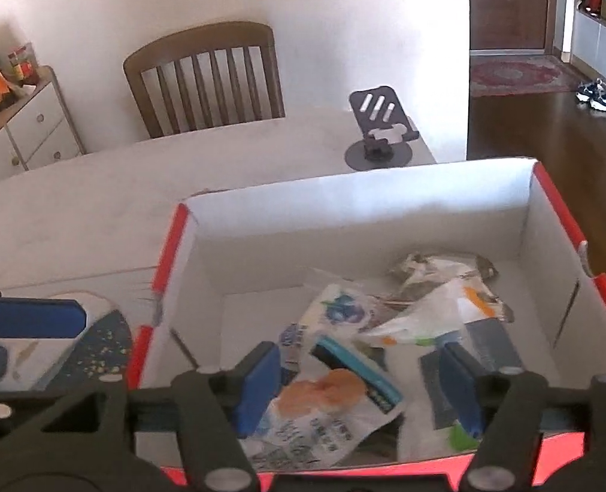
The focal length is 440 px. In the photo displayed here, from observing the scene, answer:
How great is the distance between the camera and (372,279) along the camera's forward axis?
0.367m

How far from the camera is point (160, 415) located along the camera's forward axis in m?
0.084

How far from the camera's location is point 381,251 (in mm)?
351

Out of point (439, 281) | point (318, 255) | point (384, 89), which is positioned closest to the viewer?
point (439, 281)

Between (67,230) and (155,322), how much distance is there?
356mm

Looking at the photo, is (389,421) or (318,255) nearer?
(389,421)

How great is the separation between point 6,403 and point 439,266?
27.5 centimetres

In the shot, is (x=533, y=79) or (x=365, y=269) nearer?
(x=365, y=269)

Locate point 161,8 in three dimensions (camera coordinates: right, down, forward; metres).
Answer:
(-0.404, -0.641, 1.056)

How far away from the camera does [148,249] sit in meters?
0.461

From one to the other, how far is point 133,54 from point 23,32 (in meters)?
0.417

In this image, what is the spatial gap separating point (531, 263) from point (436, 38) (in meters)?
1.014

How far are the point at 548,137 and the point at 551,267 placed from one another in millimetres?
1822

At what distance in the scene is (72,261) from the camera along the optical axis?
0.475 metres

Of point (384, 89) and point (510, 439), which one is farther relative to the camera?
point (384, 89)

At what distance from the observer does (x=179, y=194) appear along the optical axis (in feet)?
1.736

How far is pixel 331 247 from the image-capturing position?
0.350 m

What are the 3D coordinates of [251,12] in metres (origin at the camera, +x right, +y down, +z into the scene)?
(-0.152, -0.622, 1.079)

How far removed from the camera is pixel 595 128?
176.1cm

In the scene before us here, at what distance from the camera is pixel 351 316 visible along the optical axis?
0.991 feet

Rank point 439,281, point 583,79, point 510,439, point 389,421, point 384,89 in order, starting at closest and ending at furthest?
point 510,439 → point 389,421 → point 439,281 → point 384,89 → point 583,79

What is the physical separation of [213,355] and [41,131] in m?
1.119

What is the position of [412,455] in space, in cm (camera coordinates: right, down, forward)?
(5.8, 11.7, 22.3)
